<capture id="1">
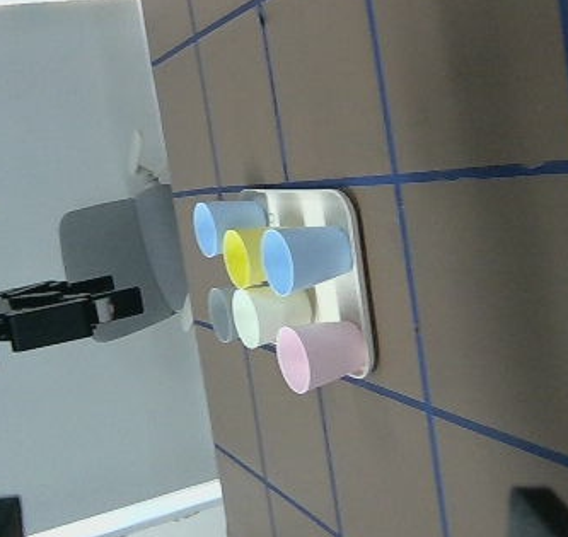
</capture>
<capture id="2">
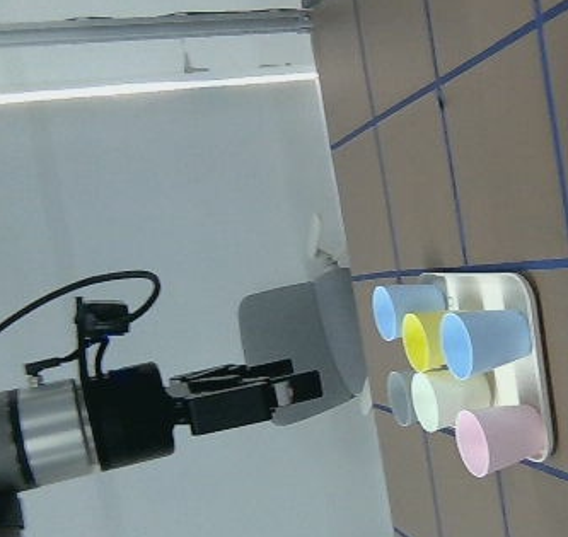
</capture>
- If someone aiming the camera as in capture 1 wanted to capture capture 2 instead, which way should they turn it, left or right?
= left
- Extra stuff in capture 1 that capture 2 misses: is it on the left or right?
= right
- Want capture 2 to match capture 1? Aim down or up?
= down
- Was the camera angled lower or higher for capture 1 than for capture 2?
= lower
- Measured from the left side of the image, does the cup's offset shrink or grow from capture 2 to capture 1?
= shrink
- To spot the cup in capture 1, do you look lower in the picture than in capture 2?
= no
